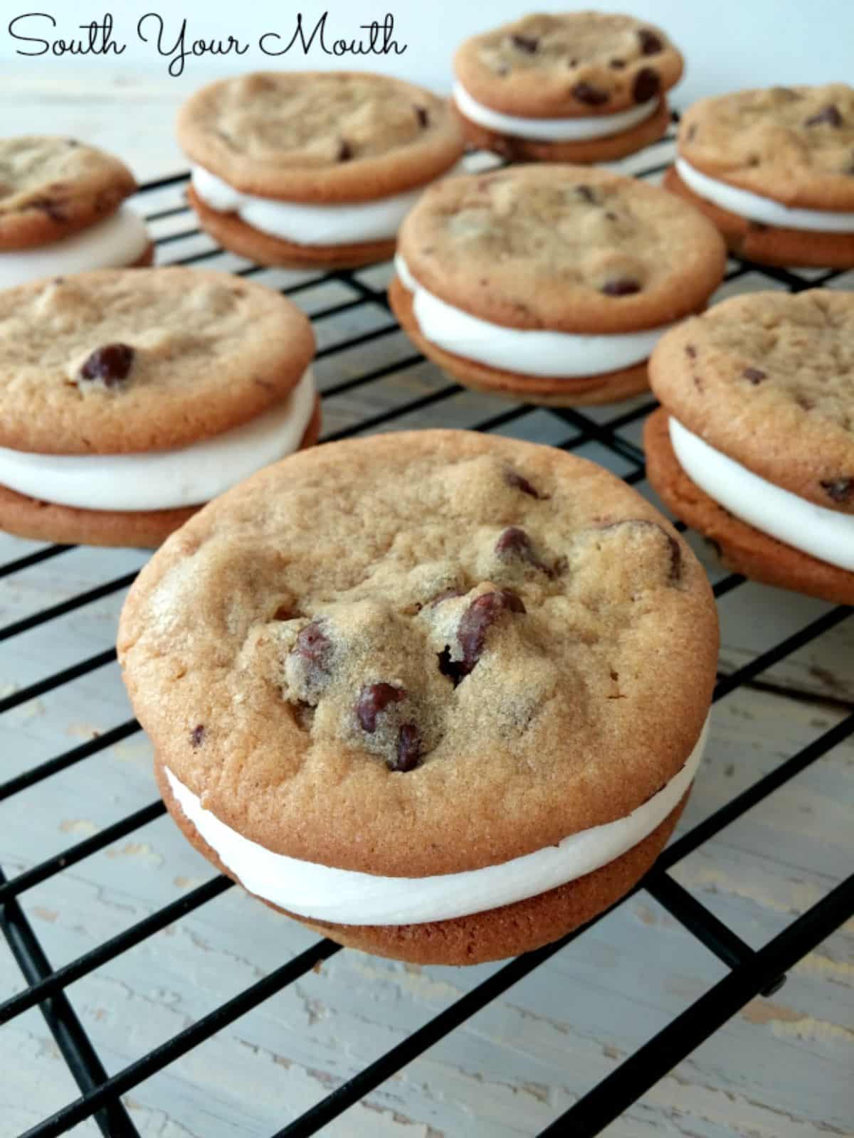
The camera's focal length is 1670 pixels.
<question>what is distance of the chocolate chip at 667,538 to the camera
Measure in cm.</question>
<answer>22.7 centimetres</answer>
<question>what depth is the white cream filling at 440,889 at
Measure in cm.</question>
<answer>20.0 centimetres</answer>
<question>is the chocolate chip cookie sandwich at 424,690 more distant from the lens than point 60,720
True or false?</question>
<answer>False</answer>
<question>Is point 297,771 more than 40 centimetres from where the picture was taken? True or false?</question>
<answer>False</answer>
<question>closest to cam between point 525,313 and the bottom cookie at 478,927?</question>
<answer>The bottom cookie at 478,927</answer>
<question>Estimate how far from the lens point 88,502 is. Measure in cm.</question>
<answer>26.2 centimetres</answer>
